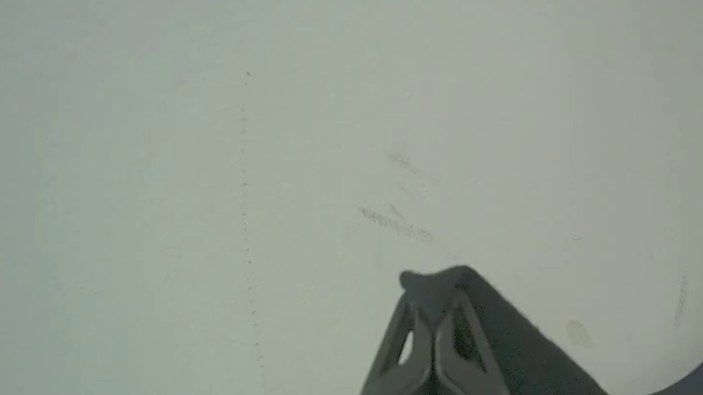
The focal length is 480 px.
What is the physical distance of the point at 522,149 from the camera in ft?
0.65

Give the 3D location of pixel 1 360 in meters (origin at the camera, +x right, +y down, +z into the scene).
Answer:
(-0.124, 0.059, 0.189)

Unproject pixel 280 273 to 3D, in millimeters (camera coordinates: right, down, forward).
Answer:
(-27, 30, 194)

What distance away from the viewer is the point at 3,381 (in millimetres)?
186

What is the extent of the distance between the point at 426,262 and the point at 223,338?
83 mm

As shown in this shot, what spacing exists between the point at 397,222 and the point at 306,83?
7.4 cm

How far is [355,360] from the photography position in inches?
7.24

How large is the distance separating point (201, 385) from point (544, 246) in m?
0.14

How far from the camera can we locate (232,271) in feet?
0.65

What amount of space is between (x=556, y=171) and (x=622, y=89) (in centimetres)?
5.0

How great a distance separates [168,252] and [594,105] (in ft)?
0.62

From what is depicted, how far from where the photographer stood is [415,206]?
0.17 m

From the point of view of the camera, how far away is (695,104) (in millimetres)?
200

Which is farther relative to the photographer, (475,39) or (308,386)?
(475,39)

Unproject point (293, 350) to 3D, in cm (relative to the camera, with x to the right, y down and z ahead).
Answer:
(-2.2, 5.9, 18.7)

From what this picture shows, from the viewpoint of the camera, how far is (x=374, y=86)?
0.20 meters

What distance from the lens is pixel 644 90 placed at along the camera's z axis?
0.20 m

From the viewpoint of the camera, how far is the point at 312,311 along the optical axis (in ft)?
0.62

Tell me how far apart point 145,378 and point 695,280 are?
22.8 centimetres
